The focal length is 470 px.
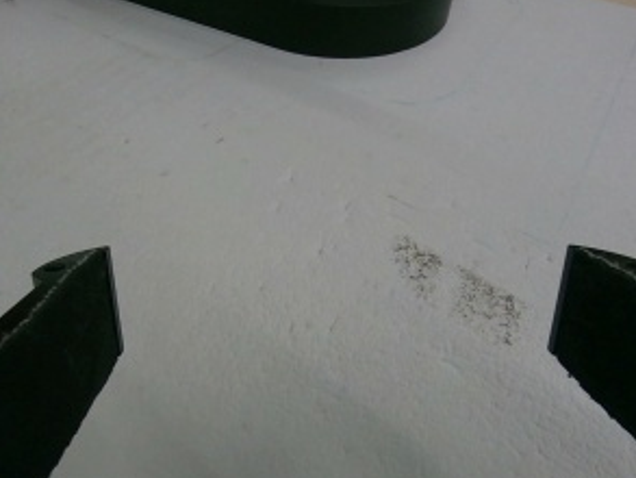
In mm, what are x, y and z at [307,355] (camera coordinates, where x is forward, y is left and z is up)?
(152, 4, -37)

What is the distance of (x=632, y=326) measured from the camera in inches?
3.14

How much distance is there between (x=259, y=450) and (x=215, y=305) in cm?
5.1

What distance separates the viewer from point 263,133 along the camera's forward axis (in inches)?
8.91

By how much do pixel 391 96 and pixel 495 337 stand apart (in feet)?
0.471

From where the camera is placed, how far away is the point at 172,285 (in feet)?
0.544

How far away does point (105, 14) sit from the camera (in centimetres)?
30.2

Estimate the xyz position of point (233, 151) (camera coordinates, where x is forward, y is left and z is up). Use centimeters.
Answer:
(21.6, 3.9, 4.1)

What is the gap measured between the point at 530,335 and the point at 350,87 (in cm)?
15.7

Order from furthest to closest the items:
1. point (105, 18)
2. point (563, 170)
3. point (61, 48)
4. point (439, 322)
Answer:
point (105, 18) > point (61, 48) > point (563, 170) > point (439, 322)

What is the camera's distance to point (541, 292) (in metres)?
0.174

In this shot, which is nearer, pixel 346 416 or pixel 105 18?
pixel 346 416

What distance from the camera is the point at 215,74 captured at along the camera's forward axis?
0.850ft

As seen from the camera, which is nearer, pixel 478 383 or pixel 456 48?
pixel 478 383

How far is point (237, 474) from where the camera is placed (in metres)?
0.127

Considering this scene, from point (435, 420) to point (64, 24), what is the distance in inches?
12.28

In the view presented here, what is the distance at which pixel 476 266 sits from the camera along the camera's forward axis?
0.181 metres

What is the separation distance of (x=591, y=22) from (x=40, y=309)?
36.6 centimetres

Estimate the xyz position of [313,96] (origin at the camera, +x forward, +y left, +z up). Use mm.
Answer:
(249, 3, 74)

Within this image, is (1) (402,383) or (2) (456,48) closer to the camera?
(1) (402,383)

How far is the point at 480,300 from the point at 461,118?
111 mm

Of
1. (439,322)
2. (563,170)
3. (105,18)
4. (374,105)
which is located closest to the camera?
(439,322)

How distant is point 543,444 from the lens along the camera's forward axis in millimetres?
138
